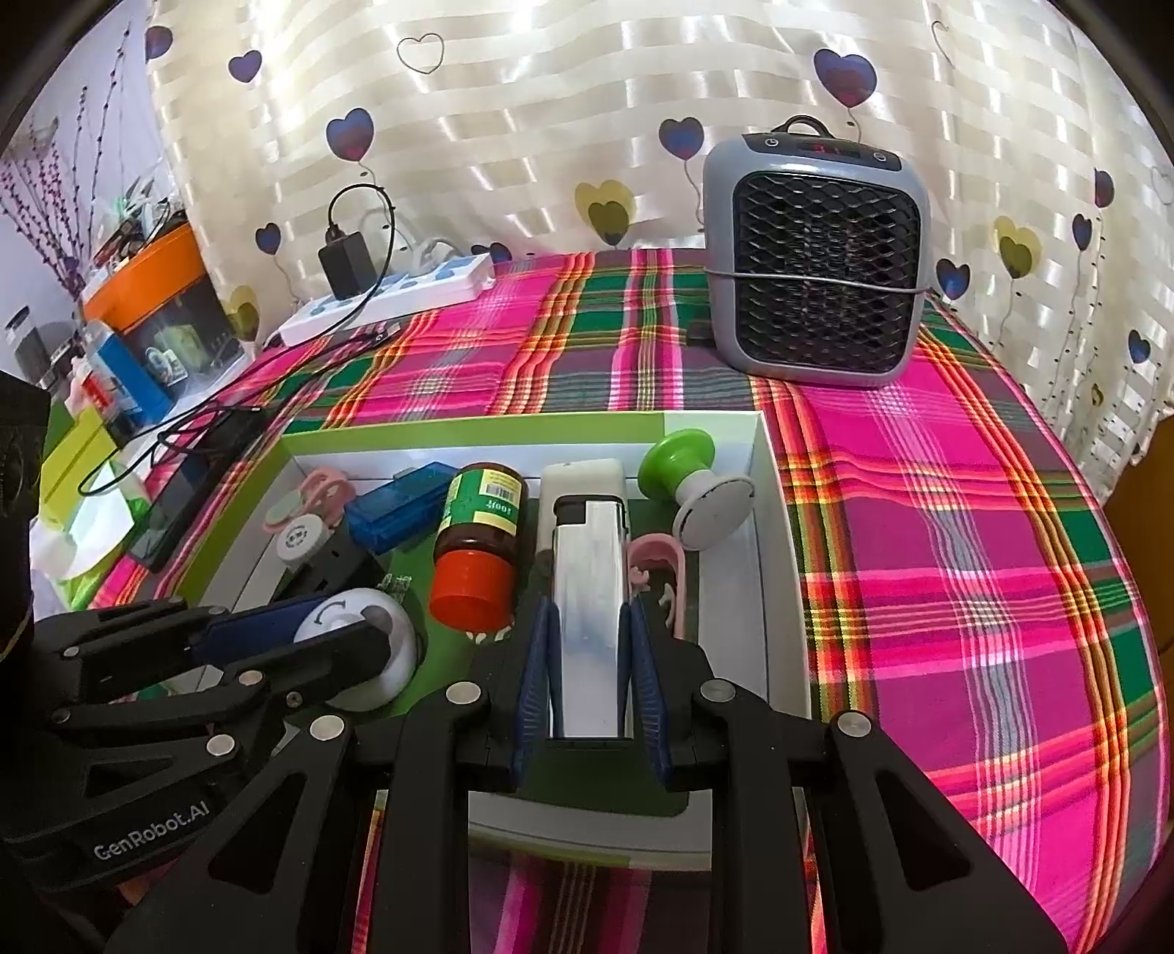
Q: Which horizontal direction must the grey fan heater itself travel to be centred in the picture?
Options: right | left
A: left
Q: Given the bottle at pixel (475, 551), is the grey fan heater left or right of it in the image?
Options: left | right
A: right
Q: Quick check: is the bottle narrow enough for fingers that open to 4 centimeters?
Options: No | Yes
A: Yes
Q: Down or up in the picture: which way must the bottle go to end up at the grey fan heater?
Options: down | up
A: up
